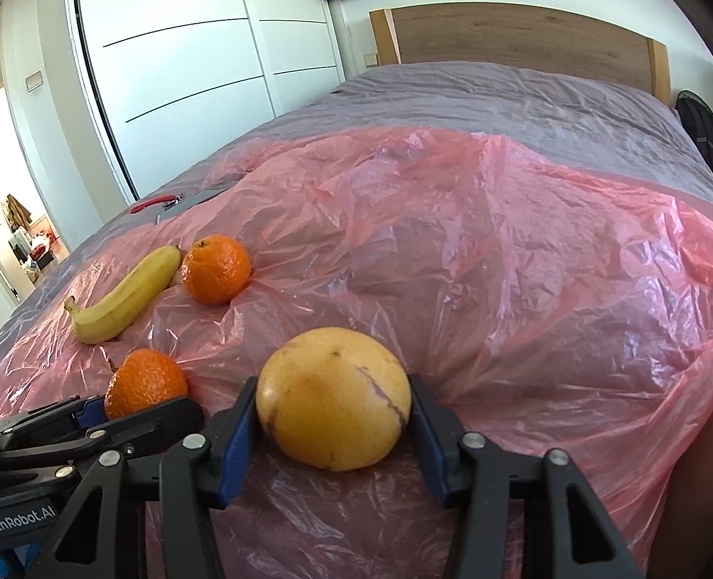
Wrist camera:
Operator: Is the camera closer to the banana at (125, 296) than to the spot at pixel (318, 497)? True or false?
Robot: false
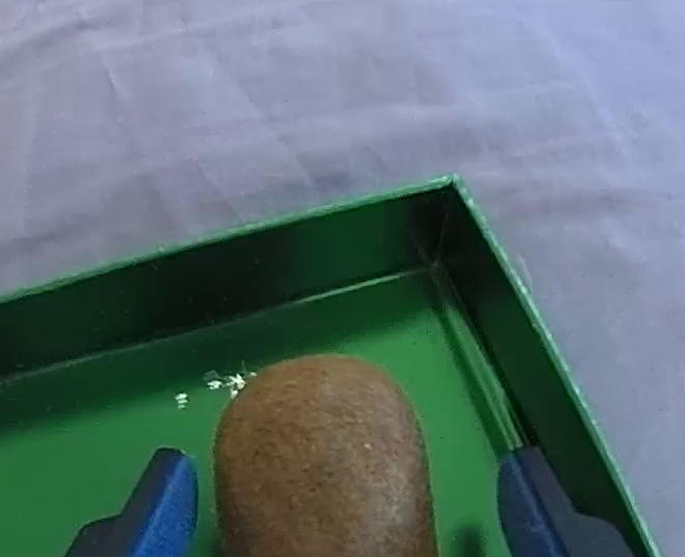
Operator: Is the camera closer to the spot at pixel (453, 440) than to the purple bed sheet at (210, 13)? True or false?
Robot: true
